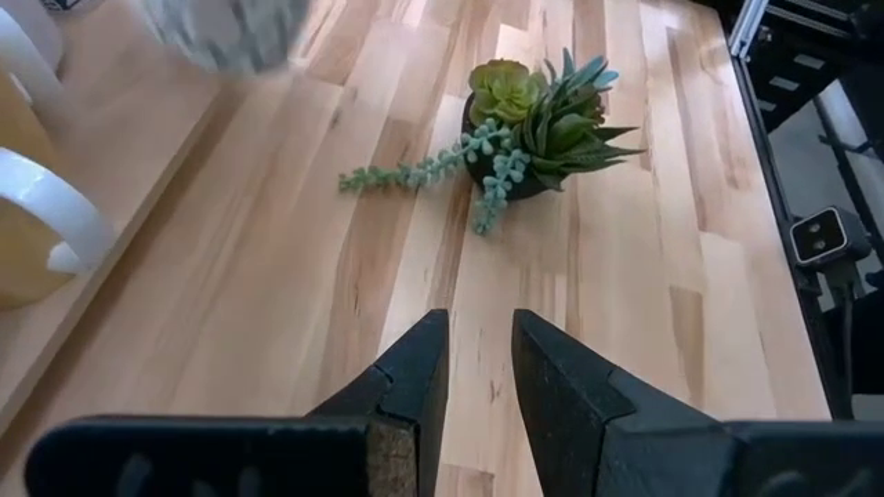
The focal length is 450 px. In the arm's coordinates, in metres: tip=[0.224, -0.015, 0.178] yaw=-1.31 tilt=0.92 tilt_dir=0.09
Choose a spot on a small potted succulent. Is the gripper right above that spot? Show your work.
Small potted succulent: pixel (535, 137)
Spot straight below the gripper: (395, 448)
Error right in the image ~ 0.077 m
Error up in the image ~ 0.192 m
Image right, in the arm's axes = (cos(yaw), sin(yaw)) = (cos(-1.31), sin(-1.31)) = (0.258, -0.966)
Image up, in the arm's axes = (-sin(yaw), cos(yaw)) = (0.966, 0.258)
Move = error right * image right + error up * image up = 0.077 * (0.258, -0.966) + 0.192 * (0.966, 0.258) = (0.205, -0.025) m
Target = tip + move = (0.224, -0.015) + (0.205, -0.025) = (0.429, -0.040) m
Distance to move = sqrt(0.205**2 + (-0.025)**2) = 0.207 m
Lined up (within 0.02 m)? 0.207 >= 0.02, so no
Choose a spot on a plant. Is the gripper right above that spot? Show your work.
Plant: pixel (507, 89)
Spot straight below the gripper: (395, 448)
Error right in the image ~ 0.061 m
Error up in the image ~ 0.241 m
Image right, in the arm's axes = (cos(yaw), sin(yaw)) = (cos(-1.31), sin(-1.31)) = (0.258, -0.966)
Image up, in the arm's axes = (-sin(yaw), cos(yaw)) = (0.966, 0.258)
Move = error right * image right + error up * image up = 0.061 * (0.258, -0.966) + 0.241 * (0.966, 0.258) = (0.249, 0.003) m
Target = tip + move = (0.224, -0.015) + (0.249, 0.003) = (0.473, -0.012) m
Distance to move = sqrt(0.249**2 + 0.003**2) = 0.249 m
Lined up (within 0.02 m)? 0.249 >= 0.02, so no
